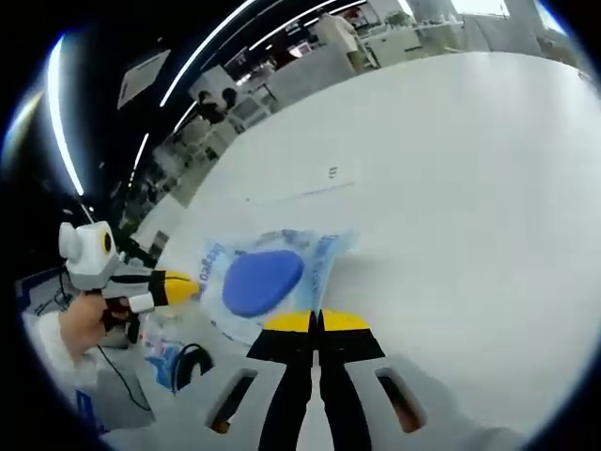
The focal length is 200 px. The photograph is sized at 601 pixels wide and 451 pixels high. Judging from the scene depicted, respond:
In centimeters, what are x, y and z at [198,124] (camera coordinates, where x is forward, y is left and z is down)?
(400.2, 284.9, -239.8)

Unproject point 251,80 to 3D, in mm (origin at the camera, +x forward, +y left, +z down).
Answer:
(2729, 1055, -2430)

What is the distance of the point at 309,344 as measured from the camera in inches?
2.83

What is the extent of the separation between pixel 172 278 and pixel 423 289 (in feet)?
0.876

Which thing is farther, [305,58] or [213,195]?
[305,58]

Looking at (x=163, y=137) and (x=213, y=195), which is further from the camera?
(x=163, y=137)

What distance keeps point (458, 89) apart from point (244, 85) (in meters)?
3.617

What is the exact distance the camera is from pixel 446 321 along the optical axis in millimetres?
110

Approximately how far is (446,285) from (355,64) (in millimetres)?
2669

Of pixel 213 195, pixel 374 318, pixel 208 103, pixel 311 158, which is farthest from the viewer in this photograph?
pixel 208 103

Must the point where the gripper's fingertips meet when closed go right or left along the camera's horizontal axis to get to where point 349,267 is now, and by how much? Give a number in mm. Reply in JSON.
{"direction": "right", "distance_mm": 26}

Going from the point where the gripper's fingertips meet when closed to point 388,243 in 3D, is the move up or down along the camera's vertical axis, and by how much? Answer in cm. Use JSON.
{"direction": "up", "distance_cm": 3.2}

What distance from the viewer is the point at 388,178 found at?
8.99 inches

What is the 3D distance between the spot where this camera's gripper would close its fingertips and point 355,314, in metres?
0.048

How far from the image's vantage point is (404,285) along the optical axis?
5.85 inches

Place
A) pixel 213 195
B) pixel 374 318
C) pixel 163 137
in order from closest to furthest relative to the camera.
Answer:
pixel 374 318
pixel 213 195
pixel 163 137

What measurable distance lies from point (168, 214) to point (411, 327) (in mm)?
2274

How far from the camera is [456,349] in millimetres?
92

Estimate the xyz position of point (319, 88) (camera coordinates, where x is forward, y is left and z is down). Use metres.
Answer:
(0.823, -0.039, -0.641)

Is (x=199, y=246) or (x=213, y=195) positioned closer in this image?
(x=199, y=246)

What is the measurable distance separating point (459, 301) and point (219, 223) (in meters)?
0.450

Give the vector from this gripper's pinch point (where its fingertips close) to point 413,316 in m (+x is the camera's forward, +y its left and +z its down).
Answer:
(0.001, -0.069, 0.021)

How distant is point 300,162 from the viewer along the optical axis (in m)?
0.375

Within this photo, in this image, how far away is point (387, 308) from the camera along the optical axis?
14.5 cm

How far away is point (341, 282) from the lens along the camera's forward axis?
0.183 metres

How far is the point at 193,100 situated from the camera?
3.653 m

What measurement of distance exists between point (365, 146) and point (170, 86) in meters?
5.263
